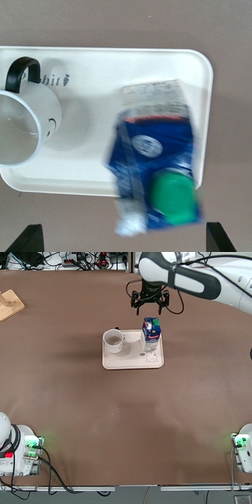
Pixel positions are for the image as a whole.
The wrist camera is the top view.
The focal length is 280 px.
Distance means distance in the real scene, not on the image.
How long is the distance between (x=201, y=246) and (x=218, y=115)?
0.23 meters

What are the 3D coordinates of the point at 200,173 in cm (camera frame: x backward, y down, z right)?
(-39.9, 6.9, 10.9)

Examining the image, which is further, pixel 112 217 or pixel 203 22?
pixel 112 217

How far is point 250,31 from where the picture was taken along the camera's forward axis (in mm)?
334

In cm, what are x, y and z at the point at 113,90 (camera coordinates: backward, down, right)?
(-37.6, -4.8, -1.7)

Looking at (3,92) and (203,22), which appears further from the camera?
(203,22)

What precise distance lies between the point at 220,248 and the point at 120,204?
0.13 meters

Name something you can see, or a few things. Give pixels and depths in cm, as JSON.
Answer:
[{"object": "milk", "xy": [154, 166], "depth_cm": 22.9}]

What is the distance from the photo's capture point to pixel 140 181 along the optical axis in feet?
0.75

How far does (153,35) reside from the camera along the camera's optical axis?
13.77 inches

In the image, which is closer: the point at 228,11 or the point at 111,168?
the point at 111,168

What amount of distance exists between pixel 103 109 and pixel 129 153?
0.16 m

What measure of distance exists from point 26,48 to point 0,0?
65 mm

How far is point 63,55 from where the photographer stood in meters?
0.37

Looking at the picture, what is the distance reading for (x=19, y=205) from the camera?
0.47 meters

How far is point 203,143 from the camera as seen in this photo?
15.13 inches

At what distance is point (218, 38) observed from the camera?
1.121 feet

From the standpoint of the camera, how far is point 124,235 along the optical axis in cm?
46.7
